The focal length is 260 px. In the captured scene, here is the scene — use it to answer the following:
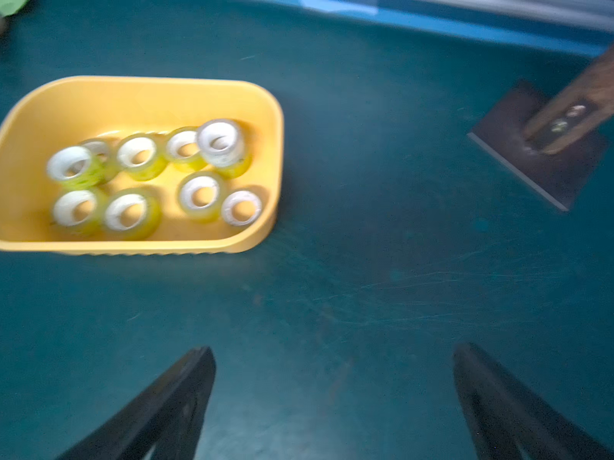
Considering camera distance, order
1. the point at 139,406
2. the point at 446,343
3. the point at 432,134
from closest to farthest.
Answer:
the point at 139,406, the point at 446,343, the point at 432,134

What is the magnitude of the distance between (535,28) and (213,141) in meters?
0.507

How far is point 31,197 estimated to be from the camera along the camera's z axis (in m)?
0.259

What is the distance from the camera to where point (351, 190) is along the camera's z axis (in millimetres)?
308

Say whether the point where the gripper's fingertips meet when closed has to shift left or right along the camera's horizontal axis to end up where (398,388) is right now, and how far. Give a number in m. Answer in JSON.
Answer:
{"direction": "right", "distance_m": 0.078}

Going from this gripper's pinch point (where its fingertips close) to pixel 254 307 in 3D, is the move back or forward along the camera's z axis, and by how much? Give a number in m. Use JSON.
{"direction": "forward", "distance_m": 0.168}

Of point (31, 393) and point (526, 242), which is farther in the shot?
point (526, 242)

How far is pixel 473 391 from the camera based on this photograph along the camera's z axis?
0.280ft

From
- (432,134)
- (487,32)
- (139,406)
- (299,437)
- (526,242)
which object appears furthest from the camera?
(487,32)

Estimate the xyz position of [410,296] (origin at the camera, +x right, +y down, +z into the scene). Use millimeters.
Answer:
(111, 66, 267)

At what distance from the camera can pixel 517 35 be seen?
0.379 meters

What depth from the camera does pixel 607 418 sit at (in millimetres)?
227

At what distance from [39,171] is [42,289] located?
0.106m

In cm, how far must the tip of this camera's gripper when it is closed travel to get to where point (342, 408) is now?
17.3

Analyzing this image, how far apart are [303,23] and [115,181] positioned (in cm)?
35.3

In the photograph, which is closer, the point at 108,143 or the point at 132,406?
the point at 132,406

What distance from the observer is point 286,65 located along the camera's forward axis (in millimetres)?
382

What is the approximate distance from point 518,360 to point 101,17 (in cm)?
69.8

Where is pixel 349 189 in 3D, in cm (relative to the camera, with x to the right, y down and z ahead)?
(5.2, -4.6, 30.9)

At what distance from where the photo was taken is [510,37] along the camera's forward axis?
0.381 metres

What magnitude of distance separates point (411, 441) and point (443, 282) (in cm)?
14.1

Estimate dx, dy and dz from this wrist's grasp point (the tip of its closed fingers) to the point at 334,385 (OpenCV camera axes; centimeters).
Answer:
(1.8, 8.6, 14.4)

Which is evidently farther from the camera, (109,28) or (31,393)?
(109,28)

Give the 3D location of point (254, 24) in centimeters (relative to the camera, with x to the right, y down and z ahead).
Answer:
(-8.2, -30.8, 41.3)

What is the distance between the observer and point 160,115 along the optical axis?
0.981 ft

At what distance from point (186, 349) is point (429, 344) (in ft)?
0.768

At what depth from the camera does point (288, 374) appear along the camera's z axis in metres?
0.244
